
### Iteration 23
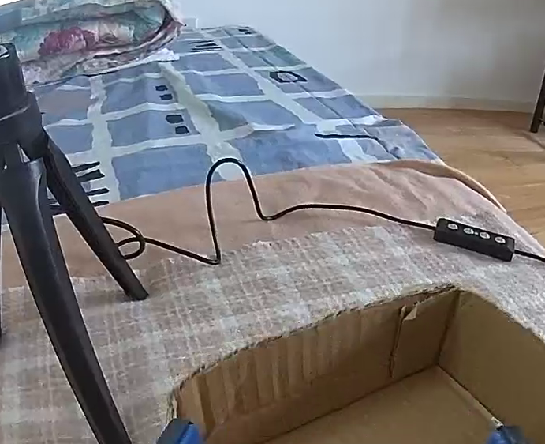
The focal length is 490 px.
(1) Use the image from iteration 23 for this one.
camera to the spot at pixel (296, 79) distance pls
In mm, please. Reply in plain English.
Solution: That's 881 millimeters.

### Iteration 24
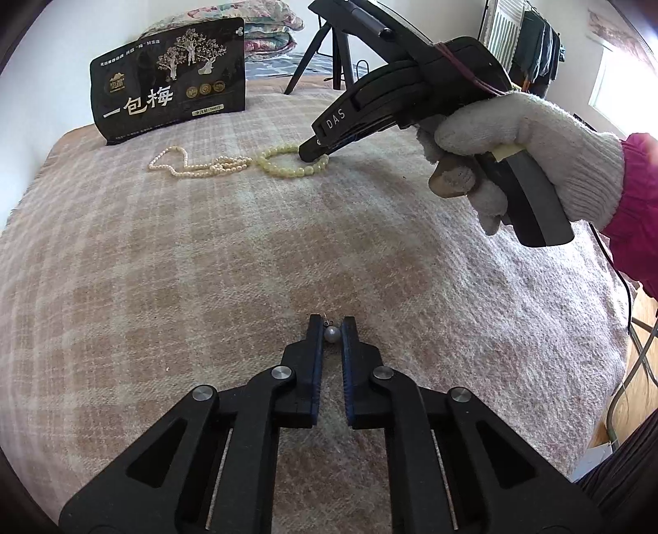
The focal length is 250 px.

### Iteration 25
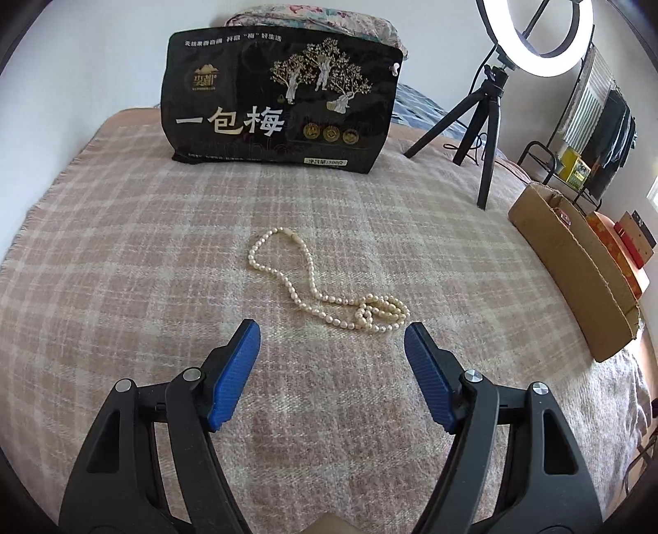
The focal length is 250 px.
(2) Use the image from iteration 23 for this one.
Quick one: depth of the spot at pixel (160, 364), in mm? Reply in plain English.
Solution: The camera is 273 millimeters from the spot at pixel (160, 364).
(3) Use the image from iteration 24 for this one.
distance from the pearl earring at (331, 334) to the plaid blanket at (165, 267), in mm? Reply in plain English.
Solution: They're about 104 millimeters apart.
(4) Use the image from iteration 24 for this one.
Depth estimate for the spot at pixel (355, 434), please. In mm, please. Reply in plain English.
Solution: Estimated at 90 millimeters.
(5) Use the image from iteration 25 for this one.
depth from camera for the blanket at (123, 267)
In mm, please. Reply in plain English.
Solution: The camera is 134 millimeters from the blanket at (123, 267).
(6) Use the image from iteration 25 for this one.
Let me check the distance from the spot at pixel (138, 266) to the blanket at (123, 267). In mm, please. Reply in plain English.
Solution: It comes to 13 millimeters.
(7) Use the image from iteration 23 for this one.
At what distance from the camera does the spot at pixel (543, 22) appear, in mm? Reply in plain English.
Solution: Estimated at 1691 millimeters.
